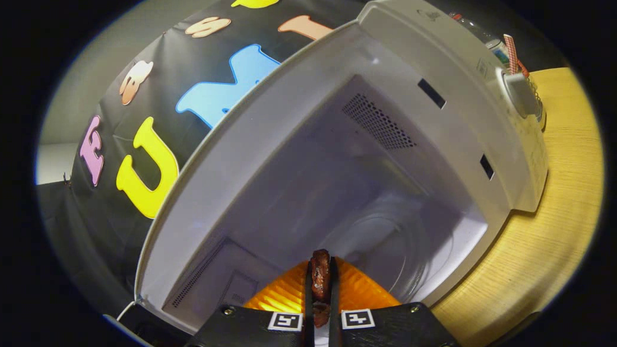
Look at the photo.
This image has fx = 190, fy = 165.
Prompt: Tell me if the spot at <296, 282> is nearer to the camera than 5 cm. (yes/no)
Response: No.

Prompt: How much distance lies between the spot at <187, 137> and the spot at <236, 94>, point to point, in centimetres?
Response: 20.1

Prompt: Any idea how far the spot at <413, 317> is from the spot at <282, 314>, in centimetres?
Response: 5.5

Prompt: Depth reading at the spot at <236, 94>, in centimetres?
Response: 50.0

